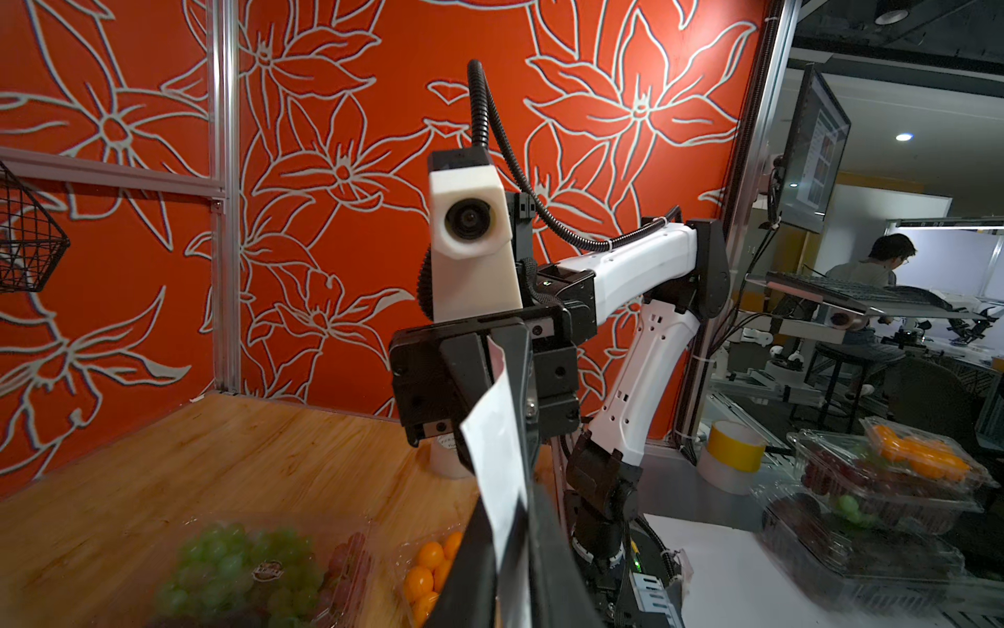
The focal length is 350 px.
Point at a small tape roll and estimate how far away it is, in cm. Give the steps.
Location: (737, 446)
Endpoints: (729, 465), (742, 425)
Span in pixels = √((742 − 729)² + (465 − 425)²) = 42 px
Actual span ≈ 8.1 cm
Depth = focal length × actual span / span in pixels = 350 × 8.1 / 42 = 67.5 cm
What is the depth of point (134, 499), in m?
0.464
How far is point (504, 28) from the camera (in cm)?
67.8
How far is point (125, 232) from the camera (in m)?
0.570
